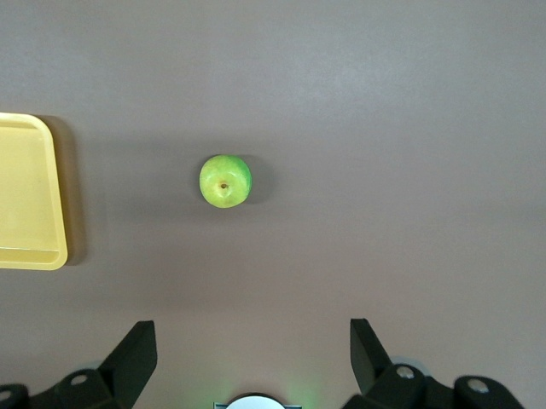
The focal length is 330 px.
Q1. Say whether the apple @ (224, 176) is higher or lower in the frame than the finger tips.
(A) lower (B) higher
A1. B

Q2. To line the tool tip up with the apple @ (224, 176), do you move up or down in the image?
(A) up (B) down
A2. A

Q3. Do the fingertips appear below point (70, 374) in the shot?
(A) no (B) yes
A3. A

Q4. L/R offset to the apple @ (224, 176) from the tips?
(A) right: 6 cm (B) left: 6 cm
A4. B

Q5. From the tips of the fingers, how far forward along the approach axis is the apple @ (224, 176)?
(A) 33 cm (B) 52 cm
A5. A

